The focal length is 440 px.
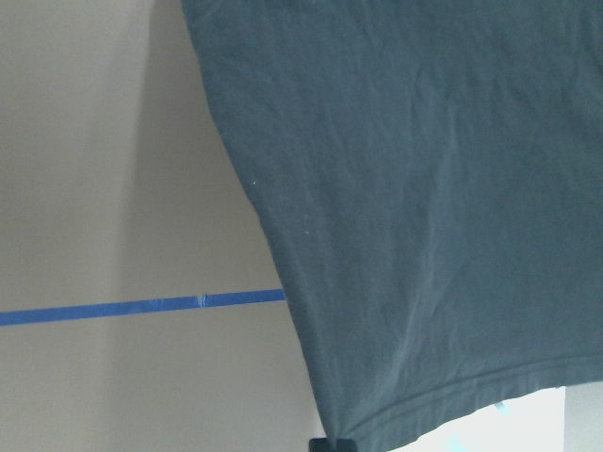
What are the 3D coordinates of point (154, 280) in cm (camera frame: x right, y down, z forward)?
(-11.2, 3.9, 33.3)

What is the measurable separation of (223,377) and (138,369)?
0.066 m

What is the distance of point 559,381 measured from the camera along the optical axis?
15.83 inches

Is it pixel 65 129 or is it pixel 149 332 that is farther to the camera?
pixel 149 332

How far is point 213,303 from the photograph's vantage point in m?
0.347

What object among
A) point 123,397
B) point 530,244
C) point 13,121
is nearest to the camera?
point 13,121

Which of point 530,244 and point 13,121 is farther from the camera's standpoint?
point 530,244

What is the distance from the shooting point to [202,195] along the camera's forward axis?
1.110ft

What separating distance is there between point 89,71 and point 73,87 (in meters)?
0.015

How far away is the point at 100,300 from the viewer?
0.322 meters

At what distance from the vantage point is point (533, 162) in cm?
39.0

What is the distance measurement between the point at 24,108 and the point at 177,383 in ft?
0.747

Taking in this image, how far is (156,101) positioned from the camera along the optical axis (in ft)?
1.058

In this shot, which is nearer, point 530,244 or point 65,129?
point 65,129

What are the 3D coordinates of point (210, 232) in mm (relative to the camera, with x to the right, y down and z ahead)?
(-71, 3, 343)

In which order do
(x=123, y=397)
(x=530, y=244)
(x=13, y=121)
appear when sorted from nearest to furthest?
(x=13, y=121) → (x=123, y=397) → (x=530, y=244)

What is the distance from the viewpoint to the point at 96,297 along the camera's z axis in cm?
32.1

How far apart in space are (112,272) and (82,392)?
91mm

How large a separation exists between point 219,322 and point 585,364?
0.335 meters

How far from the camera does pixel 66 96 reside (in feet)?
1.001

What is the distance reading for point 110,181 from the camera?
31.9 centimetres

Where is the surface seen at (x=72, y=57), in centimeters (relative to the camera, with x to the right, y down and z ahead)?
(-16.0, -11.9, 30.4)

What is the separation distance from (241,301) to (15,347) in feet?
0.530
